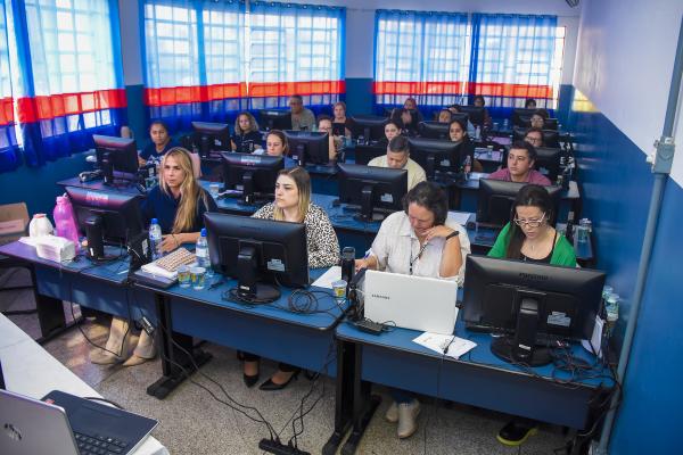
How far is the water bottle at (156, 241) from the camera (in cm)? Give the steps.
Edge pixels: (153, 218), (157, 258)
Physical span ≈ 23.2 cm
Apparent span = √((157 − 153)² + (258 − 218)²) = 40 px
Focal length ≈ 560 px
Depth = focal length × physical span / apparent span = 560 × 23.2 / 40 = 324.8 cm
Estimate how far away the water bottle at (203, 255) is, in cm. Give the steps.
Edge pixels: (202, 229), (209, 276)
Physical span ≈ 26.0 cm
Apparent span = √((209 − 202)² + (276 − 229)²) = 48 px
Depth = focal length × physical span / apparent span = 560 × 26.0 / 48 = 303.3 cm
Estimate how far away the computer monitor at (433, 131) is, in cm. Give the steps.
Edge pixels: (418, 128), (448, 131)
Physical span ≈ 34.4 cm
Apparent span = √((448 − 418)² + (131 − 128)²) = 30 px
Depth = focal length × physical span / apparent span = 560 × 34.4 / 30 = 642.1 cm
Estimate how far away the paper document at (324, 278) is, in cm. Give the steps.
Edge pixels: (316, 286), (340, 266)
Physical span ≈ 16.3 cm
Apparent span = √((340 − 316)² + (286 − 266)²) = 31 px
Depth = focal length × physical span / apparent span = 560 × 16.3 / 31 = 294.5 cm
